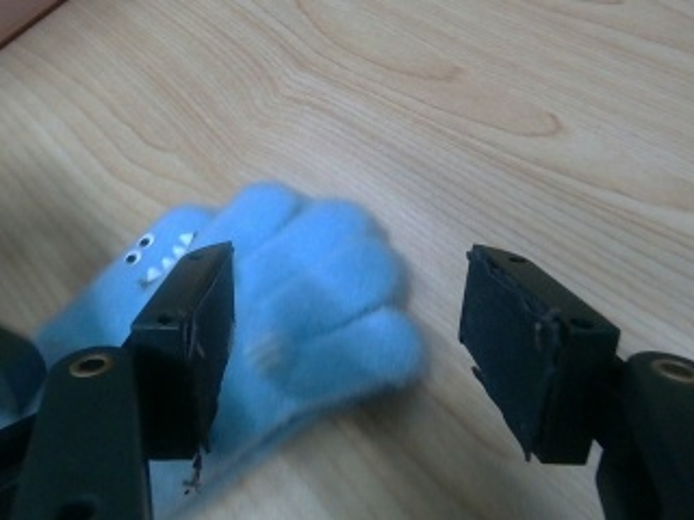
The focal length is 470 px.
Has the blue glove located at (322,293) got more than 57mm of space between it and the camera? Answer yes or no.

Yes.

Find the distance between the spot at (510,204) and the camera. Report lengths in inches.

The camera is 6.0in from the spot at (510,204).

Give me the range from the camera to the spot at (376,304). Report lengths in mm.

It's 115mm away.

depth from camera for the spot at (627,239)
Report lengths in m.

0.142m or so.

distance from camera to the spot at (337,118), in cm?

Depth: 17.7cm.

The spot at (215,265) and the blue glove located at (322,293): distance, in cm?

Just about 2.8cm.

